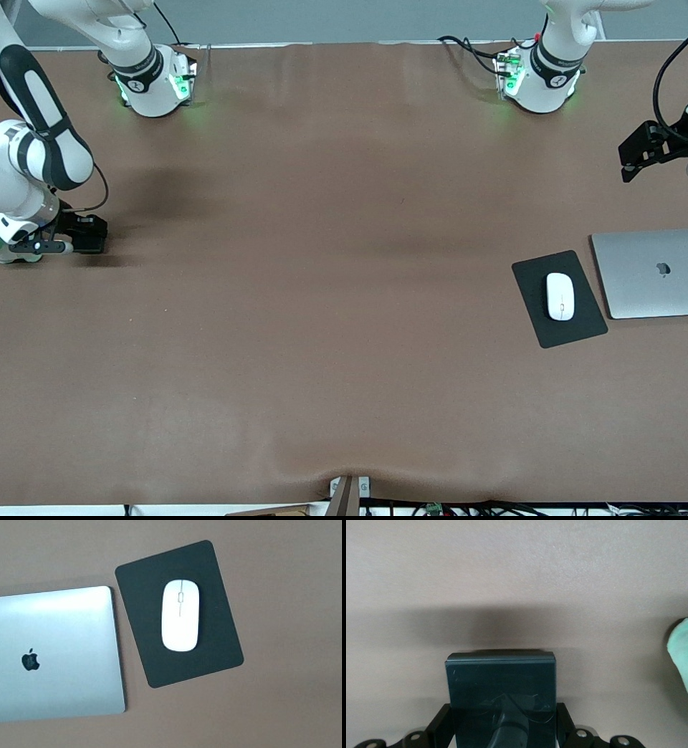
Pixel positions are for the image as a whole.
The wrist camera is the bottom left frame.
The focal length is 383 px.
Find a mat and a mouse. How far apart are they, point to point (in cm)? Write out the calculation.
Mat: pixel (209, 662), depth: about 62.8 cm
Mouse: pixel (180, 615), depth: about 59.9 cm
Offset in the image plane: about 8.8 cm
Depth offset = 62.8 - 59.9 = 2.9 cm
Distance = sqrt(offset in the image plane^2 + depth offset^2) = sqrt(8.8^2 + 2.9^2) = 9.3 cm
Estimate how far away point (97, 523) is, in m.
0.612
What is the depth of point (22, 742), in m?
0.662
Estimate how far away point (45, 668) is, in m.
0.634
